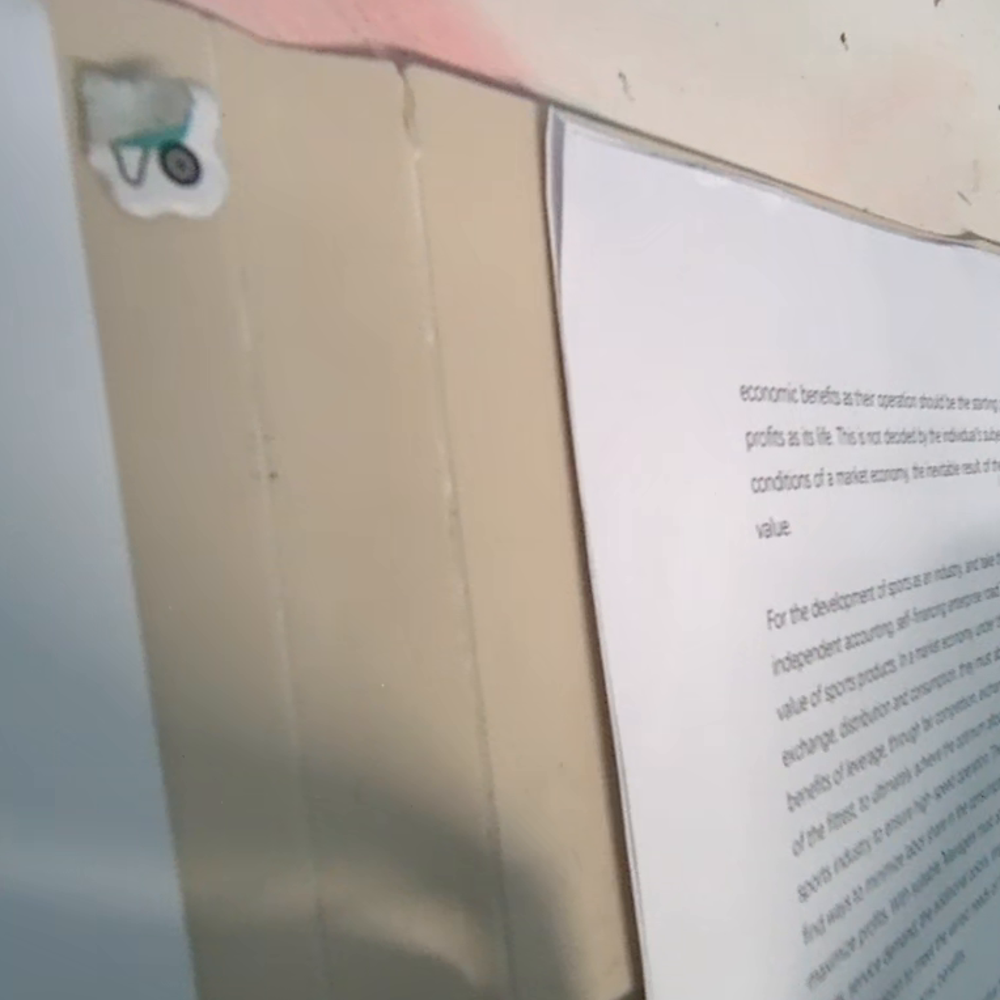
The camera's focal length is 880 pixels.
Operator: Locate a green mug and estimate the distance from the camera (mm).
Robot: I don't see a green mug.
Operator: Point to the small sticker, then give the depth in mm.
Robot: column 156, row 143, 81 mm
